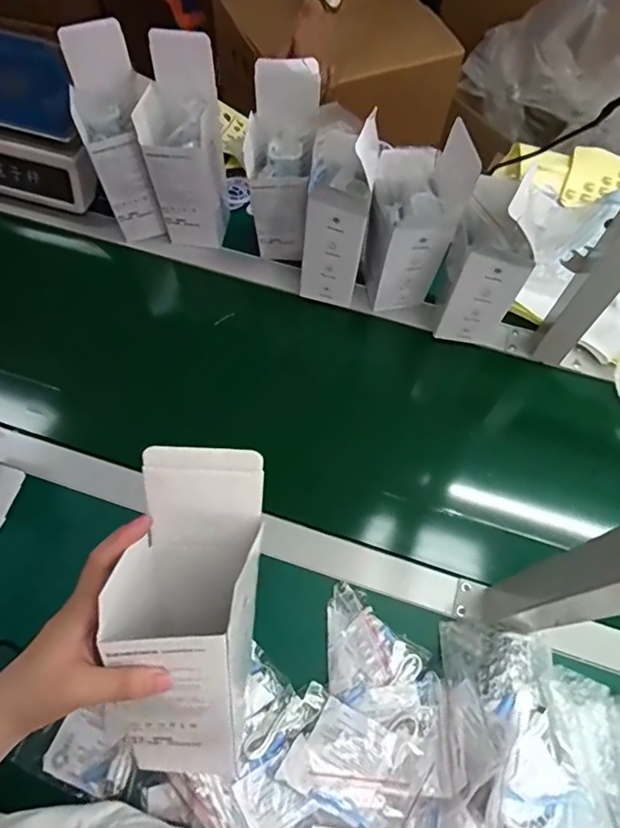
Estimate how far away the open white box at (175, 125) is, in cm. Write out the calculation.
Edges: (167, 30), (189, 245)
Physical span: about 27.6 cm
Apparent span = sqrt((189 - 167)^2 + (245 - 30)^2) = 216 px
Focal length: about 530 px
Depth = focal length * physical span / apparent span = 530 * 27.6 / 216 = 67.7 cm
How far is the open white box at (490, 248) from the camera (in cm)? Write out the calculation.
Edges: (517, 181), (455, 340)
Physical span: about 19.8 cm
Apparent span = sqrt((517 - 455)^2 + (340 - 181)^2) = 171 px
Depth = focal length * physical span / apparent span = 530 * 19.8 / 171 = 61.4 cm
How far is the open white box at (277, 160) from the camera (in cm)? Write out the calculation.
Edges: (290, 59), (267, 259)
Physical span: about 24.7 cm
Apparent span = sqrt((290 - 267)^2 + (259 - 59)^2) = 201 px
Depth = focal length * physical span / apparent span = 530 * 24.7 / 201 = 65.1 cm
